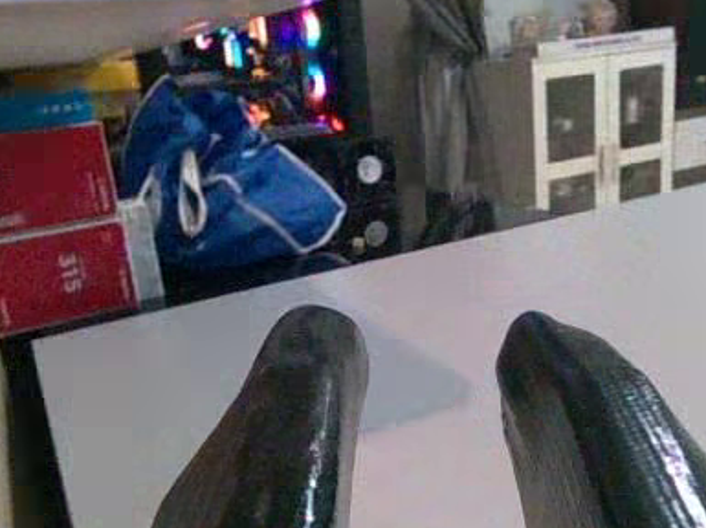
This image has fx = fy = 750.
Prompt: what is distance of the surface at 341,231 to the camera
(Unit: mm) No need to be exact.
Response: 1174 mm

Prompt: What depth would a depth sensor at the camera report for the surface at 585,415? (Unit: mm) No need to be exact.
Response: 71 mm

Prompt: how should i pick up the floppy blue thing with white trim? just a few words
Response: pinch a fold and lift gently

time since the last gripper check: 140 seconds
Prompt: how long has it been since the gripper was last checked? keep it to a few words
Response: 140 seconds

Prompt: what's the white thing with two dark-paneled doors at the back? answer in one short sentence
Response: it's a cabinet.

Prompt: How far into the scene is the blue bag at 220,198, counting from the camera? (Unit: mm) No need to be exact.
Response: 906 mm

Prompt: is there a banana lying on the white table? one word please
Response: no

Prompt: What's the as-the-crow-flies distance from the blue bag at 220,198 to the surface at 393,224? (Unit: mm) No need to be exact.
Response: 376 mm

